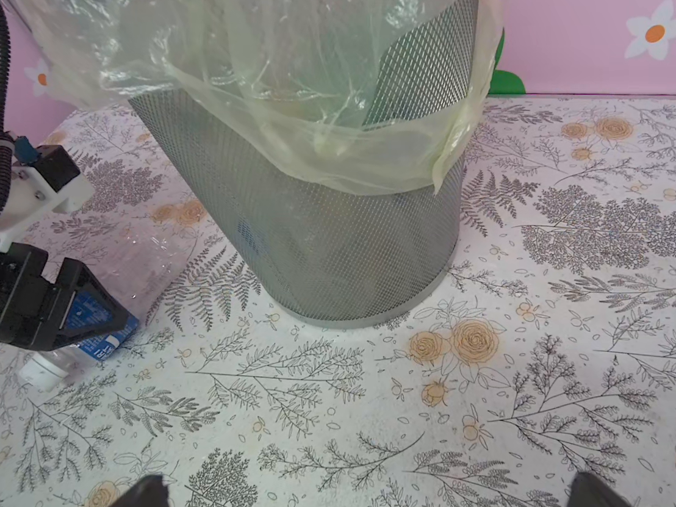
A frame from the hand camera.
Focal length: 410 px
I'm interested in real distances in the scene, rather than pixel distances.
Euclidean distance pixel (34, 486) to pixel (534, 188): 527 millimeters.
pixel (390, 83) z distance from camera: 178 millimeters.
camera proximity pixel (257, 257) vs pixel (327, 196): Pixel (327, 196).
